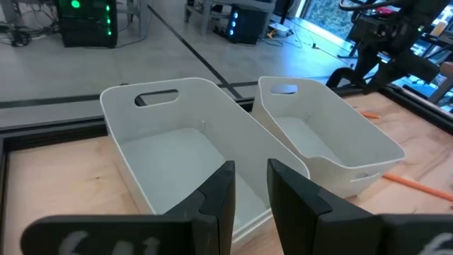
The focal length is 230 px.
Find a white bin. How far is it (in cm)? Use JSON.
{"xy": [348, 152], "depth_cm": 37.3}
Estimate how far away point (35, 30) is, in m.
2.135
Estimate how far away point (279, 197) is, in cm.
8.6
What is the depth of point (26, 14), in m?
2.288
